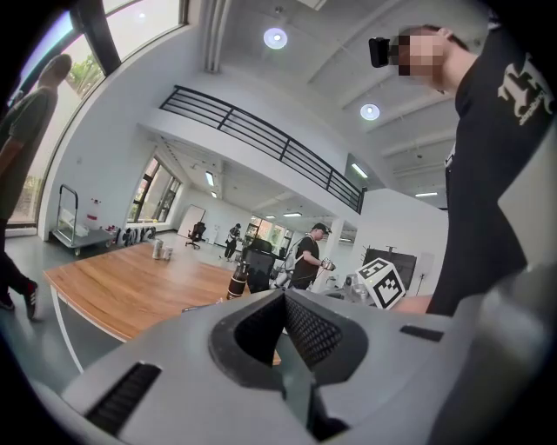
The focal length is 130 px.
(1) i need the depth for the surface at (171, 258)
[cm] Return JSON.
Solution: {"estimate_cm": 88.6}
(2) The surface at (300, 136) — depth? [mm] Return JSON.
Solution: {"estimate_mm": 3220}
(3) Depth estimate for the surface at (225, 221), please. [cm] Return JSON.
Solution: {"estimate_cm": 642.2}
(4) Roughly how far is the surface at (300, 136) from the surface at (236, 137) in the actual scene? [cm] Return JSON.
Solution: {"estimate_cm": 179.3}
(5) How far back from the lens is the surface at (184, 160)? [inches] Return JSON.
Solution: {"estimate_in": 142.0}
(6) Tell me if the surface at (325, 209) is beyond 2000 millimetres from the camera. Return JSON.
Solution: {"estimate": true}
